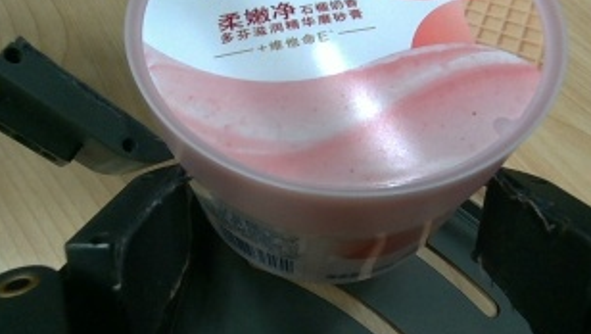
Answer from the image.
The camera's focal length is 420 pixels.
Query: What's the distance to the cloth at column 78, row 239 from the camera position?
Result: not in frame
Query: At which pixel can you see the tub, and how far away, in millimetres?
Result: column 338, row 87, 70mm
